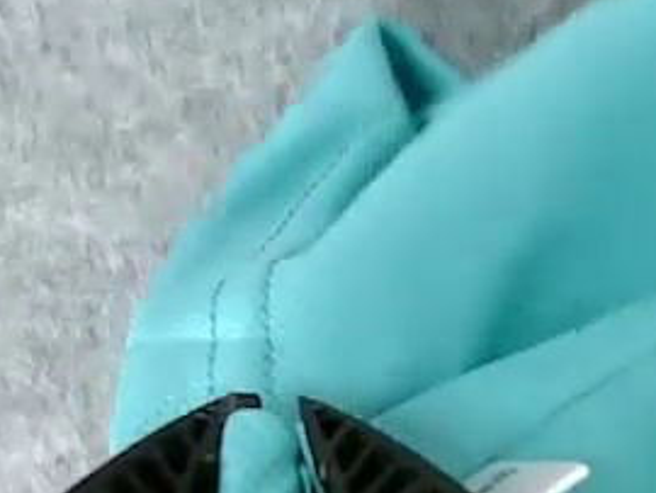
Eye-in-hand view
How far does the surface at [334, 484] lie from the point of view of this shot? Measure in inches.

~4.5 inches

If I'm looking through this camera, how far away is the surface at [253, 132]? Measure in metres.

~0.227 metres

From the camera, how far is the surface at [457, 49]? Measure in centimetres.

~22.2 centimetres

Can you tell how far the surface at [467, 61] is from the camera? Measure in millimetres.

~222 millimetres

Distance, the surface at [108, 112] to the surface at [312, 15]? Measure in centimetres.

~4.6 centimetres

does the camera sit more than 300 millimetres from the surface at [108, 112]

Nope

